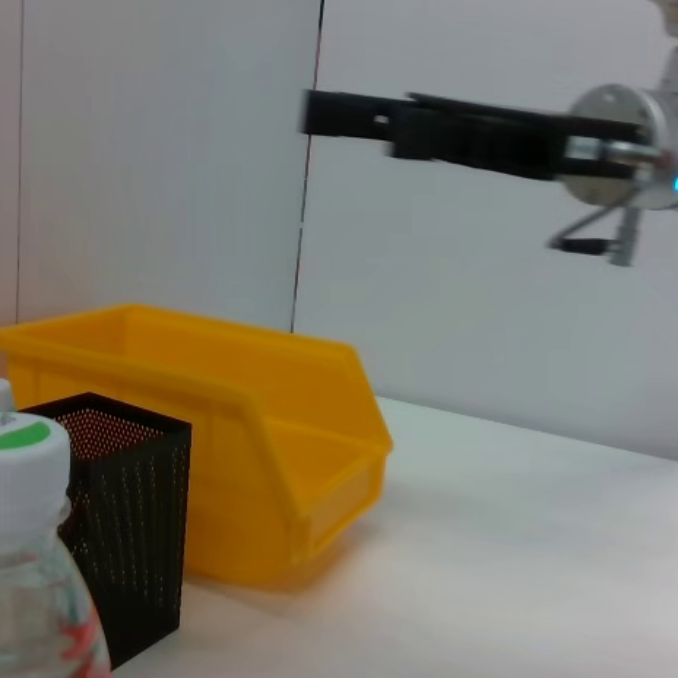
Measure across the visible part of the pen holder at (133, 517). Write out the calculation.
Physical size ≈ 12.5 cm
Edge pixels: (100, 394), (168, 633)
Apparent size = √((168 - 100)² + (633 - 394)²) = 248 px
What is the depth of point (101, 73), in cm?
62.9
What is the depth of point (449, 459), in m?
0.74
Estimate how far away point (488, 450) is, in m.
0.78
